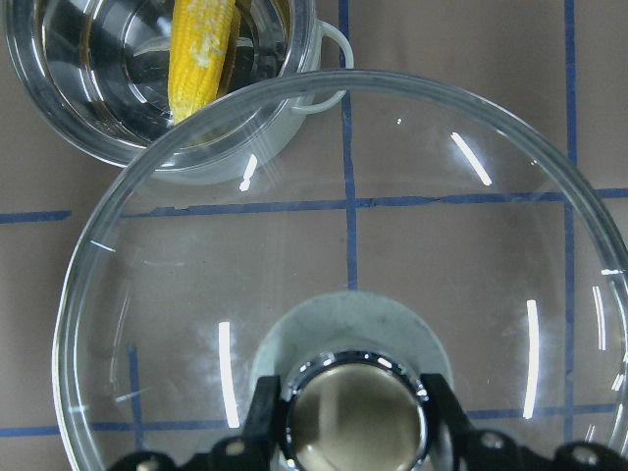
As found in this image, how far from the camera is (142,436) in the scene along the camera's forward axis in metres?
0.45

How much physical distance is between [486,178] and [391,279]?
148 millimetres

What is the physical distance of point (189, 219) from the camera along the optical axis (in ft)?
1.56

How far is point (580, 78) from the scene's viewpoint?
476mm

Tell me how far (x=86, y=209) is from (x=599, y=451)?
50.7 cm

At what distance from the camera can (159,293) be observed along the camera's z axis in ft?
1.47

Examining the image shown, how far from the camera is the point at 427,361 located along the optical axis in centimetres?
15.5

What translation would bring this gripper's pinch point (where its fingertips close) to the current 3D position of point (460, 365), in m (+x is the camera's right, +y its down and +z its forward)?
(0.144, 0.086, 0.339)

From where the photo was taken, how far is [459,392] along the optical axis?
501 mm

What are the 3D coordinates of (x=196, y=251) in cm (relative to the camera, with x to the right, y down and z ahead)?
(-12.8, 2.0, 47.3)

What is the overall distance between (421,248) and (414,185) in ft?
0.22

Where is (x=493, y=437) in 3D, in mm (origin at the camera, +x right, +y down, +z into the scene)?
(43, 50, 111)

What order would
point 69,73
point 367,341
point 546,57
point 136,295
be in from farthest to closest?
point 546,57 → point 136,295 → point 69,73 → point 367,341

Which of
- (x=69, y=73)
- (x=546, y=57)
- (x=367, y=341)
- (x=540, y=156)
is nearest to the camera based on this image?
(x=367, y=341)

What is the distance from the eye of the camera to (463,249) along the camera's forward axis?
489 millimetres

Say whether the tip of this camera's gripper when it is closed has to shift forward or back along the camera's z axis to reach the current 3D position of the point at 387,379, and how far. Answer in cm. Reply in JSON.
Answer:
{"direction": "back", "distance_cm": 2.4}

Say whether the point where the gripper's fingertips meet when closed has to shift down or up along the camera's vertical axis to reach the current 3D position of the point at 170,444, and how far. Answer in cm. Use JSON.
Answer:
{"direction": "down", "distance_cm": 15.0}

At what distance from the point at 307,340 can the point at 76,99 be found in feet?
1.09

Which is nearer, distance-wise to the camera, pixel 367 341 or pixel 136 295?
pixel 367 341

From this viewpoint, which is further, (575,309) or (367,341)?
(575,309)

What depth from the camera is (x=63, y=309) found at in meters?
0.19

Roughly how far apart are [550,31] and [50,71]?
479 mm

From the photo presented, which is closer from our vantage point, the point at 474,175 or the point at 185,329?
the point at 185,329

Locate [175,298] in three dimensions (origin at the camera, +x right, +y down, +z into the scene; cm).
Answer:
(-14.4, 6.6, 45.1)

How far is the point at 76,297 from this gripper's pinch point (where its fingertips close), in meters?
0.12

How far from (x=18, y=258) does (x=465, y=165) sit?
0.50m

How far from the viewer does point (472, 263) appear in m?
0.49
